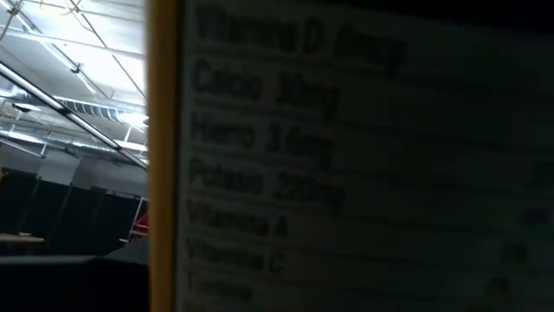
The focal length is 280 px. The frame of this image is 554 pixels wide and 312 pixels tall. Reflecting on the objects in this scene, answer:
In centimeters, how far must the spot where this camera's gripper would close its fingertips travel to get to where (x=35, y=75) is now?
473.1

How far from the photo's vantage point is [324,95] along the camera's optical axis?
39mm

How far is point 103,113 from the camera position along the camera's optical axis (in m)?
3.697

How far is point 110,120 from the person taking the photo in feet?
12.290

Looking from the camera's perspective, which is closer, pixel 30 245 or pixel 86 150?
pixel 30 245

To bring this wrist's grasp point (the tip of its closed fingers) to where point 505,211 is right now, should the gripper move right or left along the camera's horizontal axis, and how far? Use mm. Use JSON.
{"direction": "right", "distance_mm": 22}

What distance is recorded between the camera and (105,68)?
337.6cm

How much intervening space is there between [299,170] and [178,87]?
2.1 centimetres

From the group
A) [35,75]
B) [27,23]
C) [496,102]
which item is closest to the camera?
[496,102]

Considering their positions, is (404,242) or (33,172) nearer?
(404,242)

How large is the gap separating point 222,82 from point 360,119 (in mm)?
20

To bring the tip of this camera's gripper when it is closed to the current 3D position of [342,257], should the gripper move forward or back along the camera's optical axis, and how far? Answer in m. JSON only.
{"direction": "back", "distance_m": 0.068}

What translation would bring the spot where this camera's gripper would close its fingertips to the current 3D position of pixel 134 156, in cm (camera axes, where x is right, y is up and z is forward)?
(-200.6, 4.7, 375.4)

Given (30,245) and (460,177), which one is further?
(30,245)

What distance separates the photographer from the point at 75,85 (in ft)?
11.909

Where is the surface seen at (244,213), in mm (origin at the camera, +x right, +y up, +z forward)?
(-5, -8, 43)

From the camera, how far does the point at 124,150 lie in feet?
12.645

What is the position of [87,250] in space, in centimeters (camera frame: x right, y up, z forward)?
(-241.6, -116.9, 351.1)

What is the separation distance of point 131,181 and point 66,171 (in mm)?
1002

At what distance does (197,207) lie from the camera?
43mm

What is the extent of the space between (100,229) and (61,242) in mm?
440

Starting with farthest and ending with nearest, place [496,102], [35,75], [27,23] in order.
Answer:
1. [35,75]
2. [27,23]
3. [496,102]

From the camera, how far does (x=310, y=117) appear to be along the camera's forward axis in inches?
1.57

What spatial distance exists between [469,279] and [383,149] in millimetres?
23

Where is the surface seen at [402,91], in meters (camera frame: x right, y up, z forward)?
(0.017, 0.009, 0.038)

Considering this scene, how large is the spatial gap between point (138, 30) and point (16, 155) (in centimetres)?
290.0

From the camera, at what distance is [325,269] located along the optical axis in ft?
0.139
